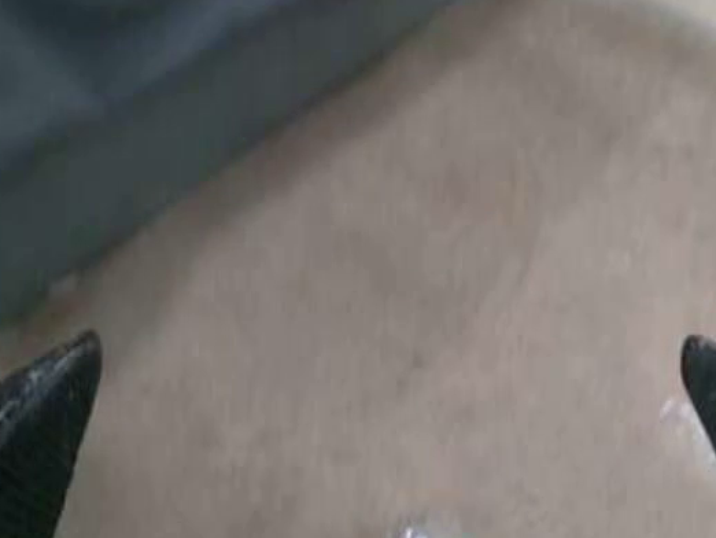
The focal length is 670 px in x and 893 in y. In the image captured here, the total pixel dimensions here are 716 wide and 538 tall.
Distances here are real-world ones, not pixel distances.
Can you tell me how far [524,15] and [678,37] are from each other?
0.15 metres

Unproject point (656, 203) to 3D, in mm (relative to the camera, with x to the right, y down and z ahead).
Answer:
(244, -39, 556)

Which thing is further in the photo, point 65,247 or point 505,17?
point 505,17

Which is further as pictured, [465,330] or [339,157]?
[339,157]

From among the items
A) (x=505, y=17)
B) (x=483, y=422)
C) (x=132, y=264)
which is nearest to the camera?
(x=483, y=422)

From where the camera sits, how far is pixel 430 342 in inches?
18.79

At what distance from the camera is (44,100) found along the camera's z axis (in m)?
0.40

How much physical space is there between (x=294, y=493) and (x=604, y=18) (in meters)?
0.54

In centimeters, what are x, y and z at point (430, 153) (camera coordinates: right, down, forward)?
(6.4, -7.7, 60.4)

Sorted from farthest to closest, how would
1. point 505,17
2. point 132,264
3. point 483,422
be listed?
point 505,17
point 132,264
point 483,422

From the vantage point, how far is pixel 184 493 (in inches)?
16.46

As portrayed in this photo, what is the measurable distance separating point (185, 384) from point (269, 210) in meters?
0.15

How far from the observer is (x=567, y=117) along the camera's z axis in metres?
0.63

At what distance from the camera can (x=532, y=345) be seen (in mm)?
474

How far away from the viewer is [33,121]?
0.40 m

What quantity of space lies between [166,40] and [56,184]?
11.3 cm

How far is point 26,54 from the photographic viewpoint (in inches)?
15.36

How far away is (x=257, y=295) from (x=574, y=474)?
0.25 metres

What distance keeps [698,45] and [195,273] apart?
52.9cm

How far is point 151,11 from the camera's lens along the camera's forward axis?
0.45 meters

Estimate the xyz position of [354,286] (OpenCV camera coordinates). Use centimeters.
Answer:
(-0.2, 1.0, 51.3)

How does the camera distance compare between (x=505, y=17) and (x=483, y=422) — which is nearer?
(x=483, y=422)

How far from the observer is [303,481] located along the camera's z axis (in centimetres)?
41.6
